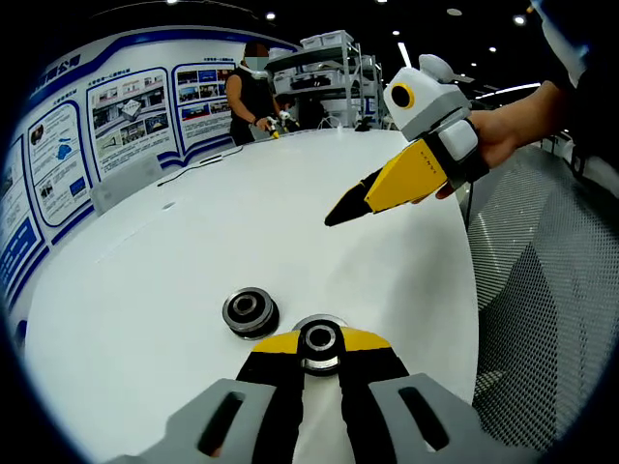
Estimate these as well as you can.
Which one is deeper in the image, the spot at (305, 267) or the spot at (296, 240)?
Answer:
the spot at (296, 240)
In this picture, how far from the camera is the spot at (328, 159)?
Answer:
57.5cm
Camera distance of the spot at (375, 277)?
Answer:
18.4cm
